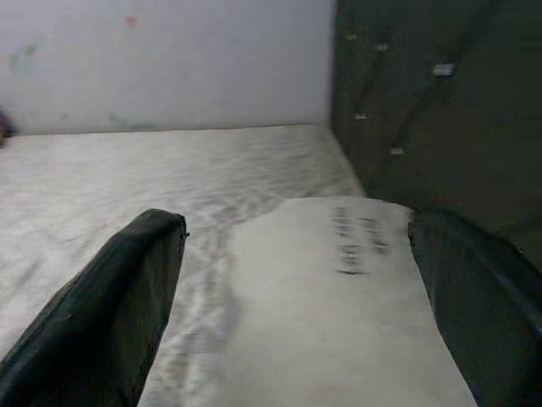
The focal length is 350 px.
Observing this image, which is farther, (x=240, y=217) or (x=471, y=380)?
(x=240, y=217)

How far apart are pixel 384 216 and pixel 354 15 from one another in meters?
0.620

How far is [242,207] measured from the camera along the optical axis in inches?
33.37

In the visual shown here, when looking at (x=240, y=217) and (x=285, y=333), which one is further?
(x=240, y=217)

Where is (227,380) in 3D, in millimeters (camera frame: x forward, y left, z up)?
(362, 45, -183)

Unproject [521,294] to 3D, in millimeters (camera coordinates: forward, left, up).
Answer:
(63, -45, -16)

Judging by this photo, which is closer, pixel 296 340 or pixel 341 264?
pixel 296 340

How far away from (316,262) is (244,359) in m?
0.139

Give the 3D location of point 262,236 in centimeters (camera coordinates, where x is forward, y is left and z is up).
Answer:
(54.0, 1.2, -5.1)

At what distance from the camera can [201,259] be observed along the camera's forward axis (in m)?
0.693

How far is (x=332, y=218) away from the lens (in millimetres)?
506

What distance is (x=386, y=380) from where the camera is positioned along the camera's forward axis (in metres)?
0.293

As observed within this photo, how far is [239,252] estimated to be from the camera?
0.550m

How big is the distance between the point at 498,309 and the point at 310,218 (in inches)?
17.81

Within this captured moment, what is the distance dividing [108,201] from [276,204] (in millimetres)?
434

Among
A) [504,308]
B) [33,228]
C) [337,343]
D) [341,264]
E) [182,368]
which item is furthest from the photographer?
[33,228]

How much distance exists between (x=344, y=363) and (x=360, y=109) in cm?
70.0

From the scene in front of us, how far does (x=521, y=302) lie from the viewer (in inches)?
2.44

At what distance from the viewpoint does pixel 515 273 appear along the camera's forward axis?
67 mm

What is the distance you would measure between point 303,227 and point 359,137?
47.9 centimetres

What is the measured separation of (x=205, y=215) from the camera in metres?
0.825

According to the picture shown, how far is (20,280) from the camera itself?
0.658 metres

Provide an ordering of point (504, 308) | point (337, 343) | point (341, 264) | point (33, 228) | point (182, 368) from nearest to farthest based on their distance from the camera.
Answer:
1. point (504, 308)
2. point (337, 343)
3. point (341, 264)
4. point (182, 368)
5. point (33, 228)
